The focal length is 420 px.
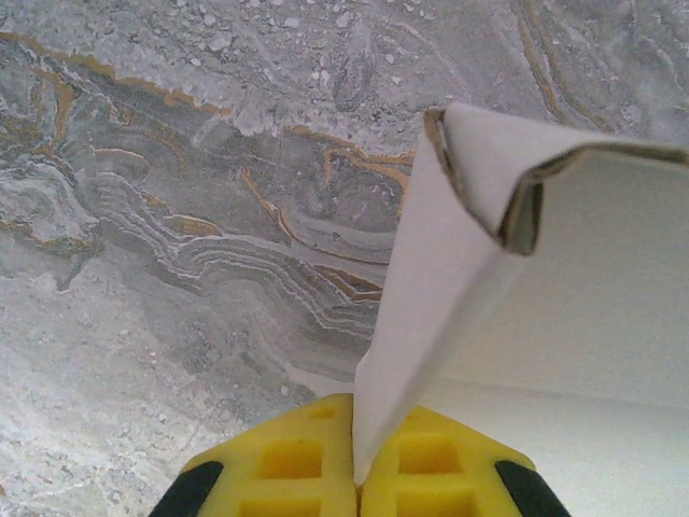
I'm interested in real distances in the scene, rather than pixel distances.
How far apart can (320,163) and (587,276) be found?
9.1 cm

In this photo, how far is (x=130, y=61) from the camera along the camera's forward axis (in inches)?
4.90

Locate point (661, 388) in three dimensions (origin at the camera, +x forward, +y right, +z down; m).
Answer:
(0.138, 0.103, 0.043)

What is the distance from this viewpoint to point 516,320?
13.5cm

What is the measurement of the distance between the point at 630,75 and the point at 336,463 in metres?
0.15

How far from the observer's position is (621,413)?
0.14 m

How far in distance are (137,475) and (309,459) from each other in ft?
0.29

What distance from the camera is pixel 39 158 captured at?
123 mm

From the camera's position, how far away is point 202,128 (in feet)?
0.41

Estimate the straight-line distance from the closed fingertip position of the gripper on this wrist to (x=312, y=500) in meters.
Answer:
0.04

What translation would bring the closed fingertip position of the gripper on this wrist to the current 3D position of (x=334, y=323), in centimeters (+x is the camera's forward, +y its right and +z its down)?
(3.8, -0.6, -1.5)

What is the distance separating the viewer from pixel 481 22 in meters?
0.13

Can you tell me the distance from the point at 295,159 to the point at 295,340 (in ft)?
0.18

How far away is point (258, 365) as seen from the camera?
129 millimetres

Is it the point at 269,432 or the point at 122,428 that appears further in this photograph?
the point at 122,428

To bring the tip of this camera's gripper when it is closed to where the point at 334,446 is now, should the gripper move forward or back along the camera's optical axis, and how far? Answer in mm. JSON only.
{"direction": "back", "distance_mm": 25}

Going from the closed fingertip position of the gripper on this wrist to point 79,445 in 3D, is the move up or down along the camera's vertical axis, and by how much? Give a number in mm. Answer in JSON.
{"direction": "down", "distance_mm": 21}

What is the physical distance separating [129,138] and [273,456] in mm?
103

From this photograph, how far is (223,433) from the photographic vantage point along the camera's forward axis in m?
0.13

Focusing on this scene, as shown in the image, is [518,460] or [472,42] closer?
[518,460]

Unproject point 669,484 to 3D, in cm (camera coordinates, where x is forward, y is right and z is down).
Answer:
(14.3, 10.9, 7.7)

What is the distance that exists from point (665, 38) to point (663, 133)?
0.03m

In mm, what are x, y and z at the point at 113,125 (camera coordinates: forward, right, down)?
(125, -70, -40)

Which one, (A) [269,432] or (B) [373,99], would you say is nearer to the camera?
(A) [269,432]

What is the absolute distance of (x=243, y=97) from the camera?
12.7 centimetres
